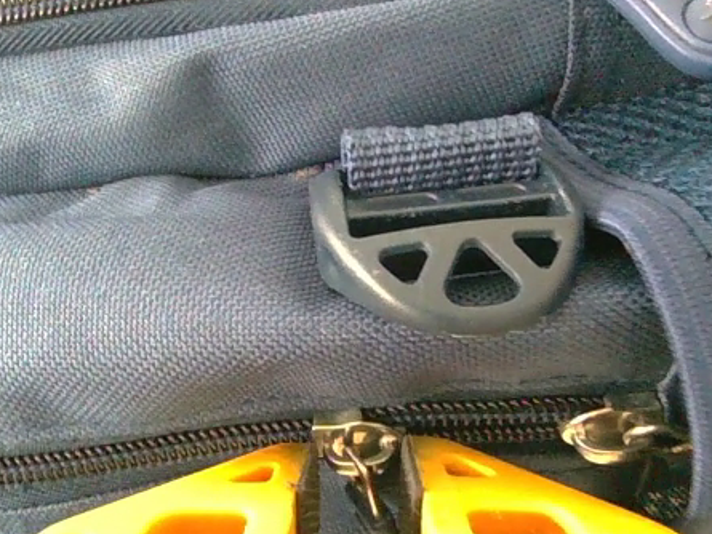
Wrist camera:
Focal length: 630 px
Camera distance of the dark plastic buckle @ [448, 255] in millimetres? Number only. 75
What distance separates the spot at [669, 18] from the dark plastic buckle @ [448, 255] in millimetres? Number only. 44
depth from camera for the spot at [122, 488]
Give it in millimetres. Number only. 90
